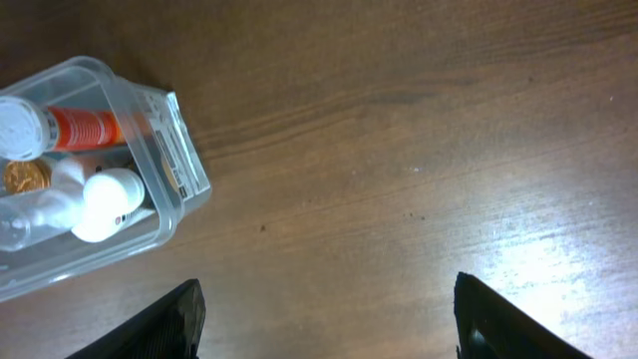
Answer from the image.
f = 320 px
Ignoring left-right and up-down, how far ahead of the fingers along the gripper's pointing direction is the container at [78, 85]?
153 millimetres
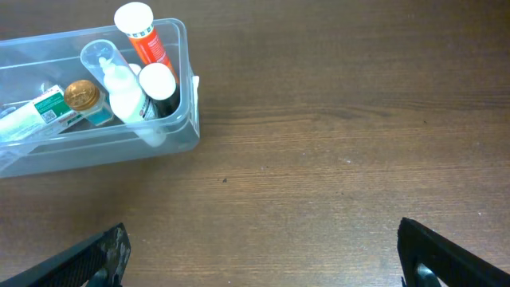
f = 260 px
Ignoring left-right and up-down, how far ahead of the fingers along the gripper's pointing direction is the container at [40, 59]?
263 millimetres
